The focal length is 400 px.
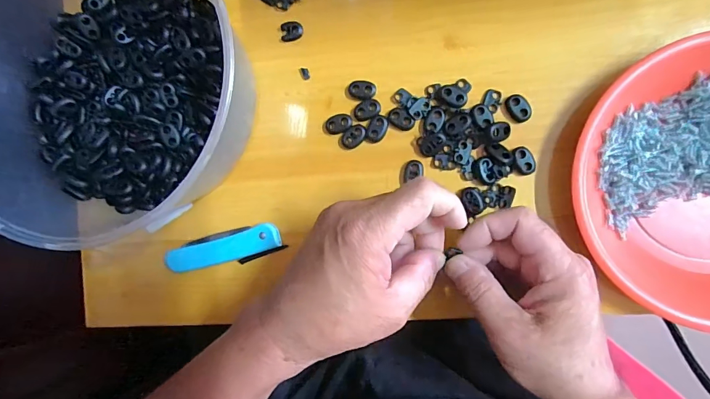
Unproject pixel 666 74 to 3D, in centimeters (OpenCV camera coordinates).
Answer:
(21.5, -8.7, 27.8)

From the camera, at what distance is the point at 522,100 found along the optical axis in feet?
0.99

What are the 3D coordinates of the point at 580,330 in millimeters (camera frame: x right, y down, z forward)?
(128, 74, 228)

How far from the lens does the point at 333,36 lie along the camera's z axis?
330 millimetres

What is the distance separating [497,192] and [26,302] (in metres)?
0.52

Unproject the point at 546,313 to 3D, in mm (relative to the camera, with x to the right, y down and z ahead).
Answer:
(112, 67, 235)

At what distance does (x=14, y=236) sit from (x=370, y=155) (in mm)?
250

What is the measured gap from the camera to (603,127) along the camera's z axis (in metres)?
0.28

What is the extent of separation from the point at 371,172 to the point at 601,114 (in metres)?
0.17

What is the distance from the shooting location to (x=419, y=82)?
318 mm

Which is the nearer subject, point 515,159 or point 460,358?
point 515,159

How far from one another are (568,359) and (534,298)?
3.6 centimetres

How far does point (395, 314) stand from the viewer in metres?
0.23

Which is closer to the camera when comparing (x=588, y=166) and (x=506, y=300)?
(x=506, y=300)

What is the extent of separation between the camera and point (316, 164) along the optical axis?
1.083 ft

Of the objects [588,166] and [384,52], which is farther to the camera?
[384,52]

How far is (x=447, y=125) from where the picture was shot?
0.31 meters

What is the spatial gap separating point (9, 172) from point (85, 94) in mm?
85

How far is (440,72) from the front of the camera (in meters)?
0.32

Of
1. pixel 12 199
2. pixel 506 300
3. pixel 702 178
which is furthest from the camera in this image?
pixel 12 199

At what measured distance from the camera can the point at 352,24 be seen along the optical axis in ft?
1.08

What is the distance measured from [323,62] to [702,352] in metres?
1.06

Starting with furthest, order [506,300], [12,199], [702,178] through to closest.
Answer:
[12,199] > [702,178] > [506,300]
